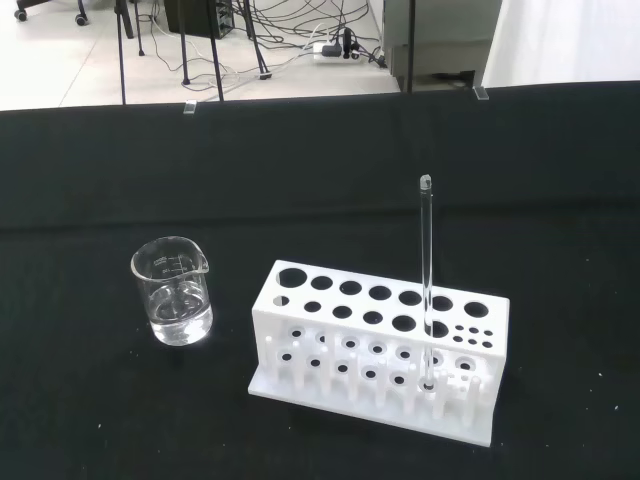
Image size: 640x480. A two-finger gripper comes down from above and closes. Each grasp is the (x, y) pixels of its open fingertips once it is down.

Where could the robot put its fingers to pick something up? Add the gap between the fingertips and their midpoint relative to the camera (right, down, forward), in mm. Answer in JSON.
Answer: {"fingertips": [[127, 289], [216, 266]], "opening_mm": 90, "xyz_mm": [-152, 37, 621]}

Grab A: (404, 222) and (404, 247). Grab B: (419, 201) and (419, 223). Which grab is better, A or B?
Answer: B

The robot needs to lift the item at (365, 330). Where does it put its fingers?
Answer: [[382, 363], [387, 294]]

